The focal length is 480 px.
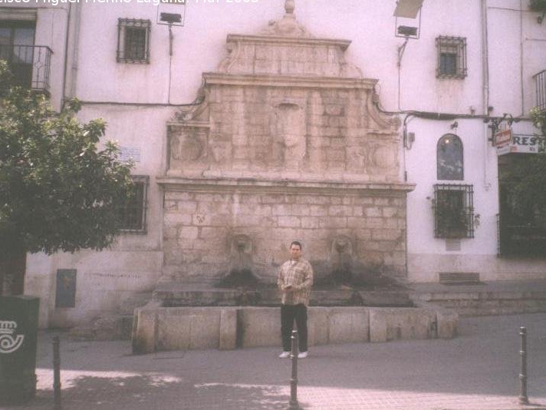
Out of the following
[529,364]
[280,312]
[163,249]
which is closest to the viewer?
[529,364]

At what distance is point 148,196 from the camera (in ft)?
39.3

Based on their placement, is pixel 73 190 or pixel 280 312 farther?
pixel 280 312

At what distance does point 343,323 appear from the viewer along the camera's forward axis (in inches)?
341

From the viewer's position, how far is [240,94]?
481 inches

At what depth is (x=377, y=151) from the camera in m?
12.4

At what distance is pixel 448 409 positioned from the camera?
541 centimetres

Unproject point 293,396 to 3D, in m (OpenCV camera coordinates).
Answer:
(0.24, 2.20, 5.46)

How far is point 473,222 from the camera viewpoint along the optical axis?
41.0 feet

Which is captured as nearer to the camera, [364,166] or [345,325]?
[345,325]

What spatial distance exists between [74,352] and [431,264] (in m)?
8.63

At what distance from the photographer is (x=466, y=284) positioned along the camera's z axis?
1209cm

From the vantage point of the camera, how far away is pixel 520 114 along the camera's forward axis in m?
12.9

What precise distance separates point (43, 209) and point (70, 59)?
24.4 ft

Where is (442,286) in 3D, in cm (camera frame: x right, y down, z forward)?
(431, 206, 1191)

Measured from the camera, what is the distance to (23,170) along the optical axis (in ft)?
20.3

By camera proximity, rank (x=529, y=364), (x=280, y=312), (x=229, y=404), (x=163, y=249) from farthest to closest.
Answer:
1. (x=163, y=249)
2. (x=280, y=312)
3. (x=529, y=364)
4. (x=229, y=404)

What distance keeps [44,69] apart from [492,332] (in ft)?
39.1

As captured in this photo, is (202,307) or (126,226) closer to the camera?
(202,307)

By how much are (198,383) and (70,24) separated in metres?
10.0

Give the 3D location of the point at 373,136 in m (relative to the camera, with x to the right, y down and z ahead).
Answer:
(2.64, -1.81, 12.42)

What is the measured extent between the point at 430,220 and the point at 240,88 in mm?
6045

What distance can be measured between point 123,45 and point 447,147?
353 inches
